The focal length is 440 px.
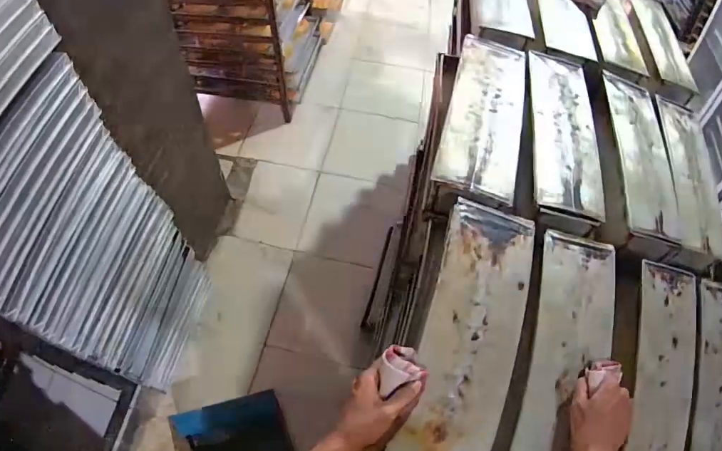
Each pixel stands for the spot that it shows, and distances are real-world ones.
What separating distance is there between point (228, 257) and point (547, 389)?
4.495ft

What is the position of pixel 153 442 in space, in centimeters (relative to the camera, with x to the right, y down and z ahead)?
(-66.9, 76.5, 124.8)

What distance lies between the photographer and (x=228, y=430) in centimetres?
135.1

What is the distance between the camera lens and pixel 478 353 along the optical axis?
571mm

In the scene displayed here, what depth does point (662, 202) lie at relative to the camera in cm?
69.9

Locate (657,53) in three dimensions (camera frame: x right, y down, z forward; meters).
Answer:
(0.828, -0.426, 0.913)

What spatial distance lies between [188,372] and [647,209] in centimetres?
140.6

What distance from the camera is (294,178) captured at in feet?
6.281

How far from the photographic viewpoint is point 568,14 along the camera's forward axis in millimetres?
934

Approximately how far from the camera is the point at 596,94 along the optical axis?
0.839 m

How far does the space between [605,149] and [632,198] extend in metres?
0.140

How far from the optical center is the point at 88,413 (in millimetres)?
1288

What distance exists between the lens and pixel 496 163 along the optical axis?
2.367 feet

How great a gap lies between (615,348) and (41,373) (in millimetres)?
1879

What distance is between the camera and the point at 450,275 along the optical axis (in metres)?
0.615

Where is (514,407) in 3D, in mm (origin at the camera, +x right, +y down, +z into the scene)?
(221, 248, 542)
